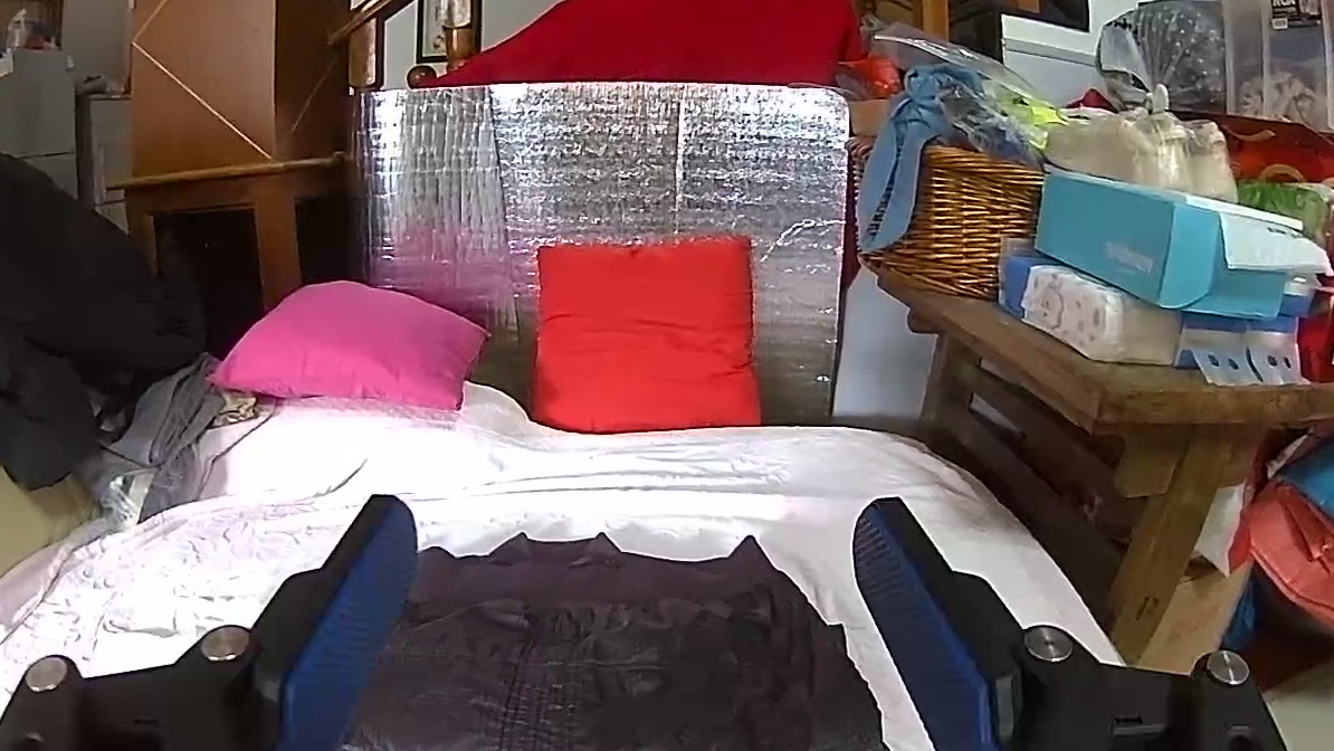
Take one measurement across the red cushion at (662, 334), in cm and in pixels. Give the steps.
True size ≈ 38.8 cm
Edge pixels: (536, 341), (751, 330)
Size in pixels = sqrt((751 - 536)^2 + (341 - 330)^2) = 215 px
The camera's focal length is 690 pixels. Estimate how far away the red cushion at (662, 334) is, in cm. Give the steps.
Distance = focal length * true size / size in pixels = 690 * 38.8 / 215 = 124.5 cm
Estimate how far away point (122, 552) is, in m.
0.649
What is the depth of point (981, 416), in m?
1.258
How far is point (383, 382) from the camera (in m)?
0.906
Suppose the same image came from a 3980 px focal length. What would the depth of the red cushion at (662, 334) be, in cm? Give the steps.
Distance = focal length * true size / size in pixels = 3980 * 38.8 / 215 = 718.3 cm
